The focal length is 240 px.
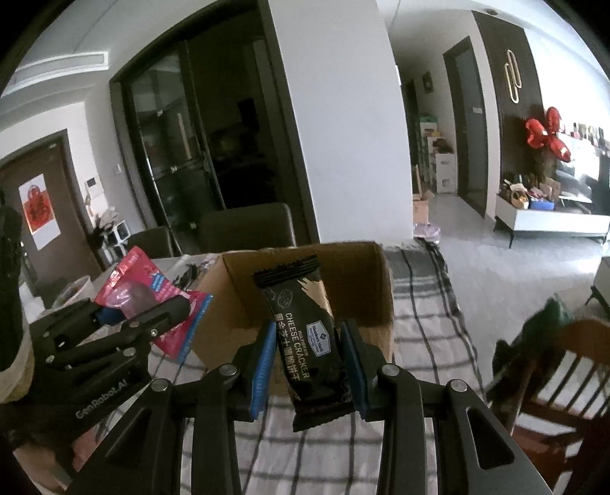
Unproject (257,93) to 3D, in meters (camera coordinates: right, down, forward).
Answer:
(-0.337, -1.120, 1.237)

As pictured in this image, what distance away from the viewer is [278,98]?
1.142 metres

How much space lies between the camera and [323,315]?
12.3 centimetres

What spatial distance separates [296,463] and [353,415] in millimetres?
93

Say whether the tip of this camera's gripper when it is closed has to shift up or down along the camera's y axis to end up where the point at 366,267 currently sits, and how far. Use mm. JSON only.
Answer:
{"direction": "up", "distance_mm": 29}

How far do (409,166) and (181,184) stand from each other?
1.641 meters

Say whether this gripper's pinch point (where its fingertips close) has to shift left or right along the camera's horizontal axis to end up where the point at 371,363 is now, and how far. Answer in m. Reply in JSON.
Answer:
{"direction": "right", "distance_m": 0.022}

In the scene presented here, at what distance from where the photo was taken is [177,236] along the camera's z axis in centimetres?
189.0

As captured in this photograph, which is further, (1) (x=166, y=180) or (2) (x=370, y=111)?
(1) (x=166, y=180)

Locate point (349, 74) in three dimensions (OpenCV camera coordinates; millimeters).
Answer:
(211, -986, 930)

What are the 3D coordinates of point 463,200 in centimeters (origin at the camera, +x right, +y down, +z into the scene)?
(211.5, -85.5, 263.7)

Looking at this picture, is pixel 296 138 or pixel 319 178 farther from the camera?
pixel 319 178

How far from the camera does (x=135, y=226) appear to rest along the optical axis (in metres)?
1.763

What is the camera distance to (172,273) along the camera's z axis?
681 mm

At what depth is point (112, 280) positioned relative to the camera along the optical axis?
12.7 cm

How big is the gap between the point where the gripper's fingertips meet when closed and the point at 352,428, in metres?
0.196

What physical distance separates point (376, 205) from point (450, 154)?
92.17 inches

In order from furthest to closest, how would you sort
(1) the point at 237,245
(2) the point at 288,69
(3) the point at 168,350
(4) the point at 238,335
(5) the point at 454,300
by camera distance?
1. (2) the point at 288,69
2. (1) the point at 237,245
3. (5) the point at 454,300
4. (4) the point at 238,335
5. (3) the point at 168,350

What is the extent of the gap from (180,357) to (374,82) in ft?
4.444

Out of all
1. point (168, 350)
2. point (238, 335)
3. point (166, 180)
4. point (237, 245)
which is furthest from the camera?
point (166, 180)

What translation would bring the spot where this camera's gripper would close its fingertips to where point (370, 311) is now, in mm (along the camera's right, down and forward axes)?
(94, 39, 221)

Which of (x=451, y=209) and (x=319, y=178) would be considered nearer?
(x=319, y=178)

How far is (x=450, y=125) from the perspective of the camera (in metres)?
2.481

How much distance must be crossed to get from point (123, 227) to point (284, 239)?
2.011 metres

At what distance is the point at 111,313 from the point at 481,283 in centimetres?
181.2

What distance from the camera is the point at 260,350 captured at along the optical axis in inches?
3.49

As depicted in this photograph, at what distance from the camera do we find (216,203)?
1.633 metres
